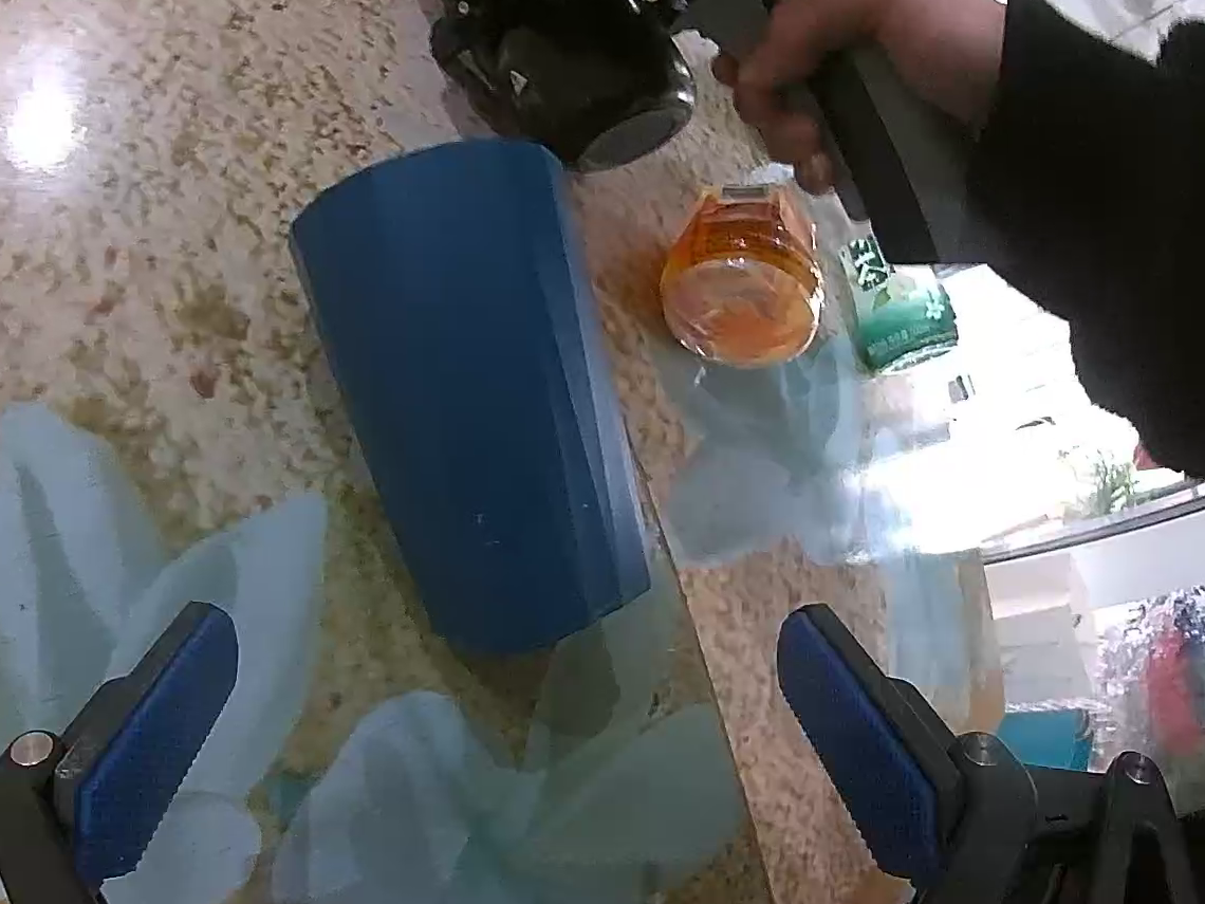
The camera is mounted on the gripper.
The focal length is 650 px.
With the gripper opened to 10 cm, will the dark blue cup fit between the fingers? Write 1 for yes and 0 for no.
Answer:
1
